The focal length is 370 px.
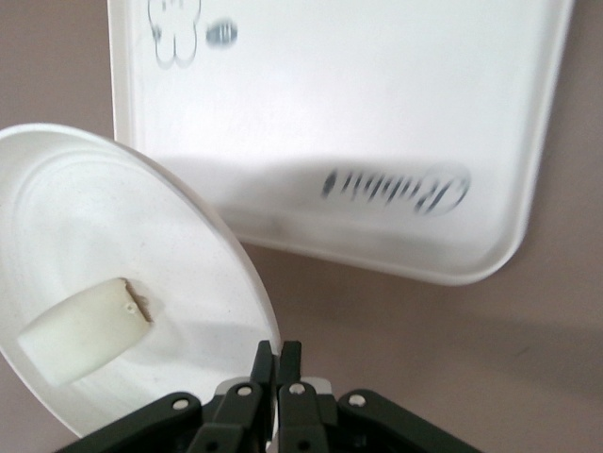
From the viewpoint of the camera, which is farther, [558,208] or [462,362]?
[462,362]

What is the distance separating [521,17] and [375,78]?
0.07 metres

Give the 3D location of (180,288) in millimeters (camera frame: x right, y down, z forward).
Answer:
(-65, 32, 192)

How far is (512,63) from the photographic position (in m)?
0.18

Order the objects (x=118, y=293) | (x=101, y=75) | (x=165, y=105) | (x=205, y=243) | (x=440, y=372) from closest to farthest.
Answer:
(x=205, y=243)
(x=118, y=293)
(x=440, y=372)
(x=165, y=105)
(x=101, y=75)

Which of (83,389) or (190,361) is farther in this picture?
(83,389)

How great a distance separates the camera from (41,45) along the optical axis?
347 millimetres

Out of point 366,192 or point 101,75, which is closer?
point 366,192

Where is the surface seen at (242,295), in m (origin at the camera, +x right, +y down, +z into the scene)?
(-0.029, 0.032, 0.173)

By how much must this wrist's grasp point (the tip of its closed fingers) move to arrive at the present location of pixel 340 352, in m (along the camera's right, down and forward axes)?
(0.037, 0.028, 0.092)

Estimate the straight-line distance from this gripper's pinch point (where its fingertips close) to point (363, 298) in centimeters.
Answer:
9.3

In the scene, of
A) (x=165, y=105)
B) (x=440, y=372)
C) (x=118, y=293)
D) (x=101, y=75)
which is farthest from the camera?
(x=101, y=75)

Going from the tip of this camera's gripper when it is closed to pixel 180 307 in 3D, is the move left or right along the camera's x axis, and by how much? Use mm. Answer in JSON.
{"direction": "left", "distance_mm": 56}

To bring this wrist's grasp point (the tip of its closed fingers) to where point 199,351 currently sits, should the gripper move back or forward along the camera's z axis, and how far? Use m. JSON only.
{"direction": "forward", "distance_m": 0.038}

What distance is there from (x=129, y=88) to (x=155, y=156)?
62 millimetres

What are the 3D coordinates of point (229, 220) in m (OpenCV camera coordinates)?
(-0.056, -0.006, 0.276)

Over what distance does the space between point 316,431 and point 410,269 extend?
0.477 ft

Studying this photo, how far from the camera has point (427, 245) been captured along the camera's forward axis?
0.21 metres

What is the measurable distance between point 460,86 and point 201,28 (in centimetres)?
18.3

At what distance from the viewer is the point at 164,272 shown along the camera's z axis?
19.3 centimetres

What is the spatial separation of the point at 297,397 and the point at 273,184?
0.537ft

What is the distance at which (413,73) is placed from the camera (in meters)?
0.20

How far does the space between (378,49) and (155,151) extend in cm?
19.2

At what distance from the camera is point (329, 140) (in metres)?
0.23

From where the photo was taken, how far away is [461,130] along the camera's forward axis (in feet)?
0.64

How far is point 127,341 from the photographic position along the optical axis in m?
0.20

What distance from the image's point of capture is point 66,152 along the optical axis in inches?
6.83
